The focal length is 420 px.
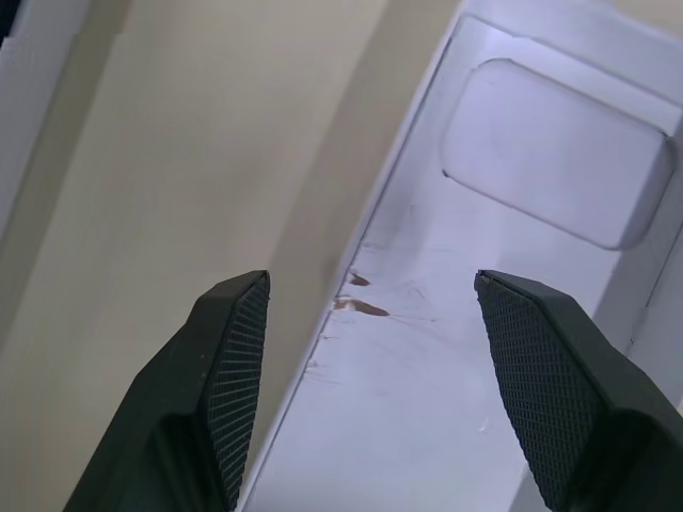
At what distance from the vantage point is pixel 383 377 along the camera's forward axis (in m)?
0.12

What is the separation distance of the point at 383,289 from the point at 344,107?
0.184 ft

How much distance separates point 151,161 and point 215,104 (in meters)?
0.03

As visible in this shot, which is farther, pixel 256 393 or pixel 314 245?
pixel 314 245

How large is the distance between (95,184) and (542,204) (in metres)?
0.14

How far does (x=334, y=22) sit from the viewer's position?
0.13 meters

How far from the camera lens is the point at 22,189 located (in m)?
0.13

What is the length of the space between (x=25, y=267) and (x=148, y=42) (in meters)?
0.08

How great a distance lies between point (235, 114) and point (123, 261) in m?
0.06

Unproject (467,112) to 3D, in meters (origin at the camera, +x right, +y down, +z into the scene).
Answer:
(0.039, -0.042, 0.123)

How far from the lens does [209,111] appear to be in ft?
0.42

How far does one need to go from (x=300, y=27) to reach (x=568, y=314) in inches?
4.36

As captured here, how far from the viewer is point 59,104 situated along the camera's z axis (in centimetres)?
12.7

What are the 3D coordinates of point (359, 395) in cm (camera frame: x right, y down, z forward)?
(0.7, 4.0, 12.1)

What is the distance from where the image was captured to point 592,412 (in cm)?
5.9

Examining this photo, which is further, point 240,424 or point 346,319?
point 346,319

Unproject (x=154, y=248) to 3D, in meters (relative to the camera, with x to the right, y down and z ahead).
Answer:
(-0.056, -0.002, 0.130)

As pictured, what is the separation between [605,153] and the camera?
0.12 m

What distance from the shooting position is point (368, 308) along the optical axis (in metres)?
0.12

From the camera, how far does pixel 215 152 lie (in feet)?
0.42
